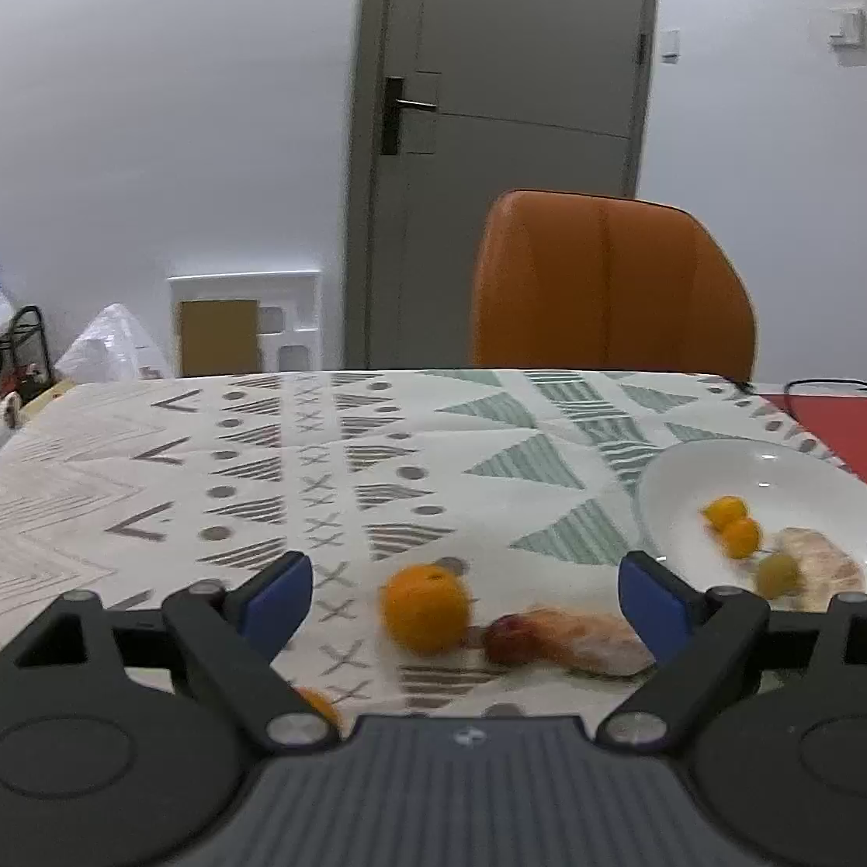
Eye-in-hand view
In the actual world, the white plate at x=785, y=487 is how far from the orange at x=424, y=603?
Around 0.272 metres.
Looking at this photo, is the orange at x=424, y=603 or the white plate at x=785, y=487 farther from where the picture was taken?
The farther one is the white plate.
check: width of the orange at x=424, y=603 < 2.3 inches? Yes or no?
yes
